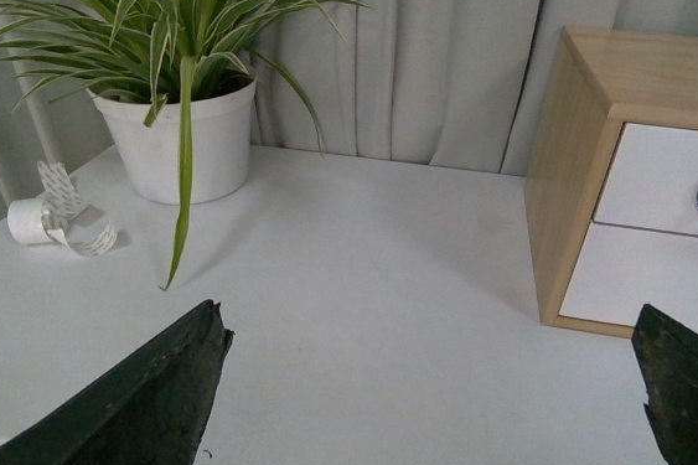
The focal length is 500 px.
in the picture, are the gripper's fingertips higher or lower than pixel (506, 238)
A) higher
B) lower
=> B) lower
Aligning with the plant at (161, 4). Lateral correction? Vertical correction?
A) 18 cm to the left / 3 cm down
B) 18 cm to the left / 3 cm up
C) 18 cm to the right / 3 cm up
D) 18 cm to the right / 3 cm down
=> B) 18 cm to the left / 3 cm up
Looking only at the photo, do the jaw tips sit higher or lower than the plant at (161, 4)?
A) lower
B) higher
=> A) lower
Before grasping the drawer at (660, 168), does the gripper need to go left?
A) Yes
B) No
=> B) No
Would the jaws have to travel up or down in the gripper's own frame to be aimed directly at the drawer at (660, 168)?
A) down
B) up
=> A) down
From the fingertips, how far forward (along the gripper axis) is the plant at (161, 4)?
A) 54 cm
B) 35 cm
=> B) 35 cm
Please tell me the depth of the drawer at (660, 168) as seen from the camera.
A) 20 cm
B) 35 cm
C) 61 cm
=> B) 35 cm
